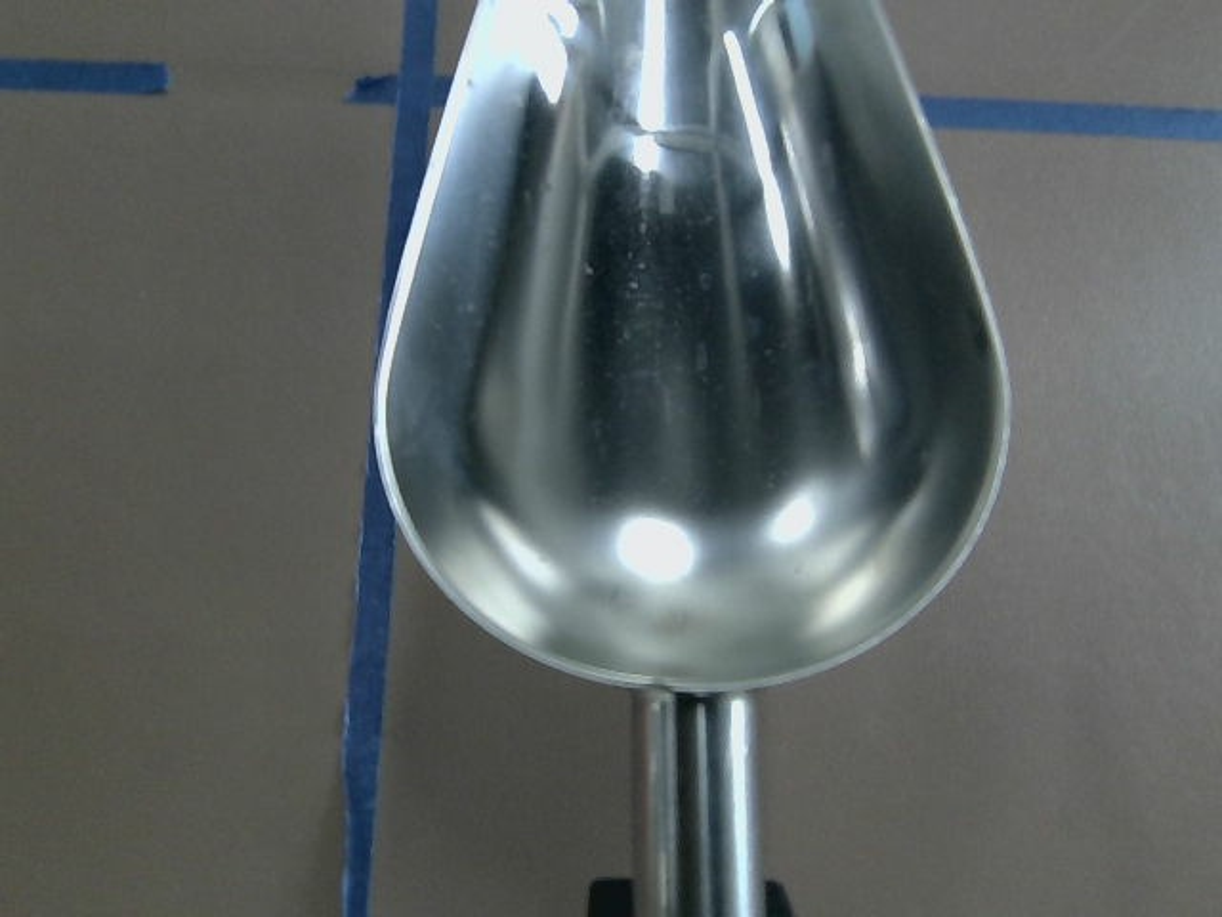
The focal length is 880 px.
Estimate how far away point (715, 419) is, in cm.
15.6
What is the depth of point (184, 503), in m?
0.243
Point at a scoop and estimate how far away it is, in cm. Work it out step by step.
Position in the image: (694, 409)
Opposite edges: (379, 458), (1001, 458)
Apparent size = 1001 - 379 = 622 px
True size ~ 10.1 cm
Depth = focal length * true size / apparent size = 880 * 10.1 / 622 = 14.3 cm
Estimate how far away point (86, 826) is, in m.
0.231
